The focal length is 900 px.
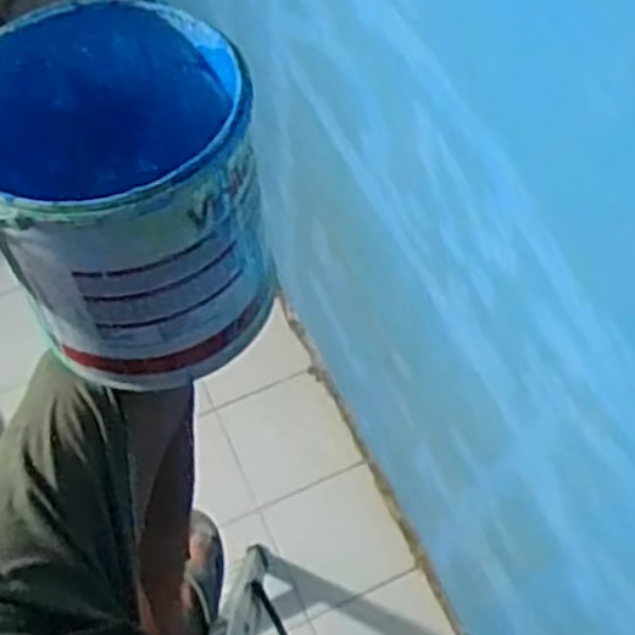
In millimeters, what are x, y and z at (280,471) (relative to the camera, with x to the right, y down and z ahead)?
(-104, 437, 2572)

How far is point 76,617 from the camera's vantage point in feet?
1.895

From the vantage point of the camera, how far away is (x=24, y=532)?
1.944ft

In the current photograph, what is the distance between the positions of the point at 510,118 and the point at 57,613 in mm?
884

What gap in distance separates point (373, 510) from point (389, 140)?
4.380 ft

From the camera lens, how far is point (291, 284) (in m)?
2.568

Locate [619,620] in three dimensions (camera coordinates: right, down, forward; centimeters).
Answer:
(44.3, 44.5, 132.3)

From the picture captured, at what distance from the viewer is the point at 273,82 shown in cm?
208.9

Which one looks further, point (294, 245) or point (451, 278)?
point (294, 245)

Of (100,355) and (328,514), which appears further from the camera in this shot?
(328,514)

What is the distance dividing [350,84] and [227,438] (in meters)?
1.383

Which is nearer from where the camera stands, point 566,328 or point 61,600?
point 61,600

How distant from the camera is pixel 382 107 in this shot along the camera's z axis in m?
1.447

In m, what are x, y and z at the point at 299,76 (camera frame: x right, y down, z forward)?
(-0.033, -0.431, 1.612)

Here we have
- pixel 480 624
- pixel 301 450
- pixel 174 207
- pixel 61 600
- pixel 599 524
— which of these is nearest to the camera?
pixel 174 207

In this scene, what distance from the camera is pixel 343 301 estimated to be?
8.227 ft

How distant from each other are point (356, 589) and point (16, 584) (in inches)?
75.18

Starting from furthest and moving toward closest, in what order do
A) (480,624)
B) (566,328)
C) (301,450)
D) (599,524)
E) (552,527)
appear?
(301,450) → (480,624) → (552,527) → (599,524) → (566,328)

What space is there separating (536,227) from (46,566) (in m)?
0.726

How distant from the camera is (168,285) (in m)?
0.555

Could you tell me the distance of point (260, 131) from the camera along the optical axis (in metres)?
2.246

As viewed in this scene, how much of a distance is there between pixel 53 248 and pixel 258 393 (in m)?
2.209

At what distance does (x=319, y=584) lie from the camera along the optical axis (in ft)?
7.861
